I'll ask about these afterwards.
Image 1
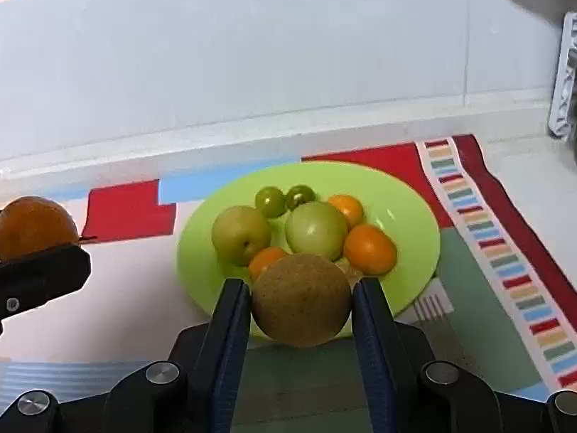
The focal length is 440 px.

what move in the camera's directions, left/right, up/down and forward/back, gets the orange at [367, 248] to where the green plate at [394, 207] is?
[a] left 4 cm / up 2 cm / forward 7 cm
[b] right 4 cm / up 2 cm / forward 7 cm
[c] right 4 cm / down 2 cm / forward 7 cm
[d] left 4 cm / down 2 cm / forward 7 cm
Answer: b
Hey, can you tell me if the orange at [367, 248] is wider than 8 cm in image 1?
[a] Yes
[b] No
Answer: b
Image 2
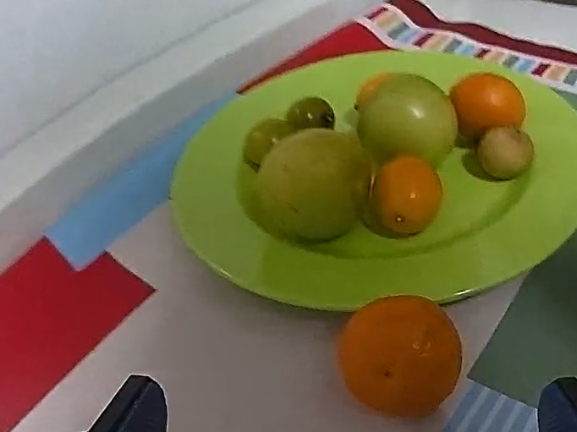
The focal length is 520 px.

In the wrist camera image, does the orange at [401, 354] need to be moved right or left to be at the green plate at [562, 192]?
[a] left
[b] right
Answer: b
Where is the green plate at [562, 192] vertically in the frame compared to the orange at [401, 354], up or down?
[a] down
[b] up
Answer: b
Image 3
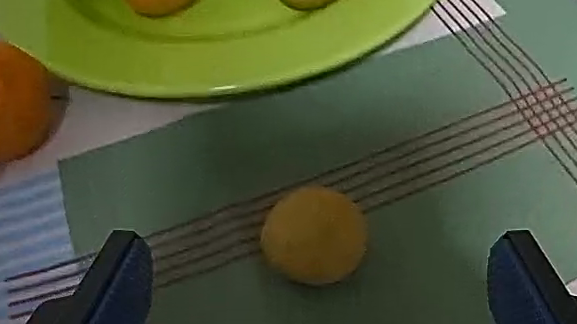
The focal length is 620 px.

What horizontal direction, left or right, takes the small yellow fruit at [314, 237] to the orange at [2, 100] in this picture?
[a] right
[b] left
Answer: b
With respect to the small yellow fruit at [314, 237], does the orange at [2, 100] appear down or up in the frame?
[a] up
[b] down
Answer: a
